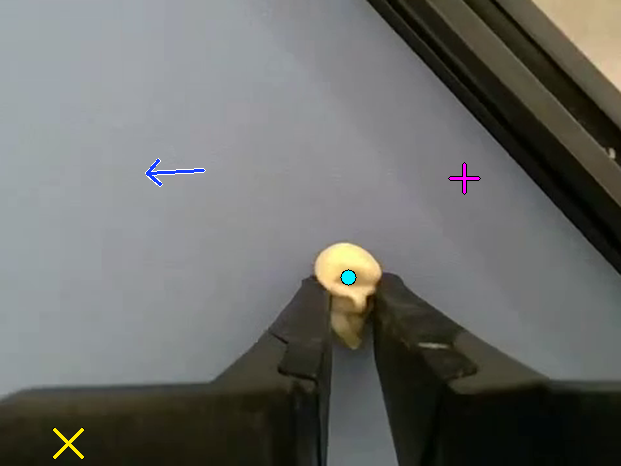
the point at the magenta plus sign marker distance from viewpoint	10 cm
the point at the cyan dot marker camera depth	10 cm
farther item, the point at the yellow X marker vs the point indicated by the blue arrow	The point indicated by the blue arrow
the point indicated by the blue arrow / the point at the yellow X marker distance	8 cm
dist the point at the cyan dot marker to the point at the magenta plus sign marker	4 cm
